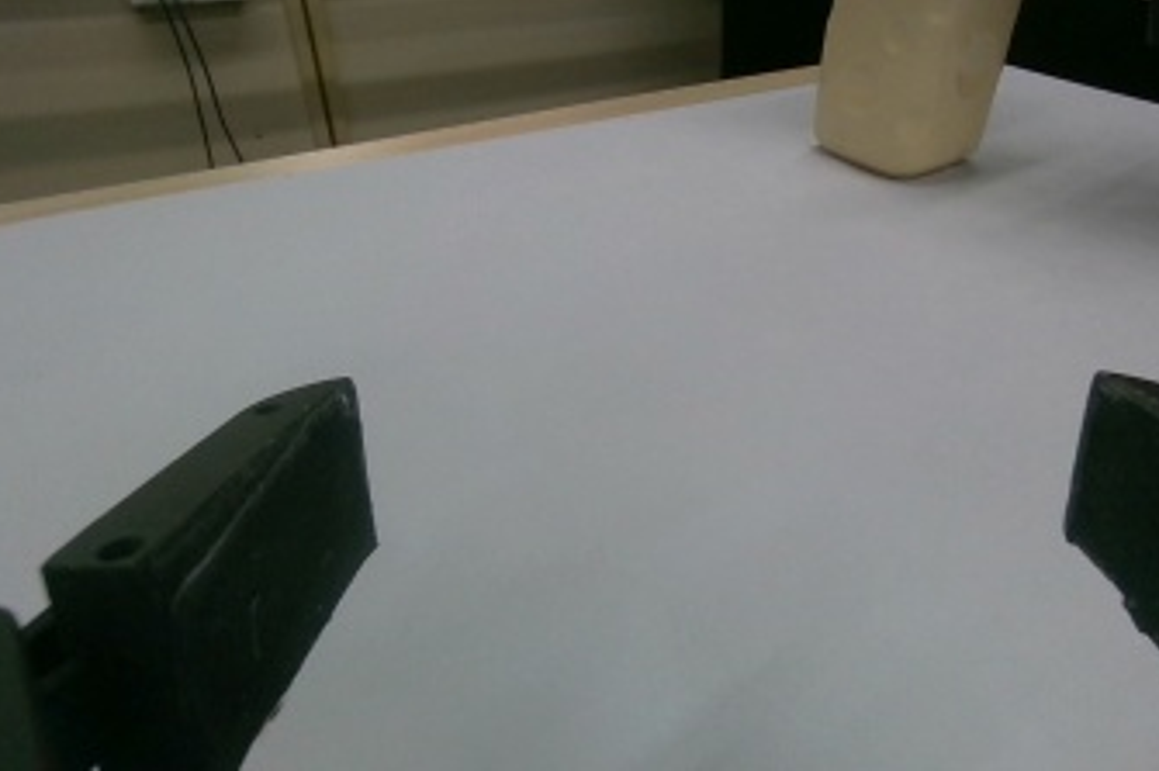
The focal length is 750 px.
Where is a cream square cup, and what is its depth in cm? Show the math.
Location: (922, 22)
Endpoints: (823, 47), (997, 76)
Size in the image = √((997 - 823)² + (76 - 47)²) = 176 px
True size ≈ 9.7 cm
Distance = focal length × true size / size in the image = 750 × 9.7 / 176 = 41.3 cm
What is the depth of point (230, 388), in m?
0.26
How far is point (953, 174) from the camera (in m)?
0.44
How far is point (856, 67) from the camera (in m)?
0.41
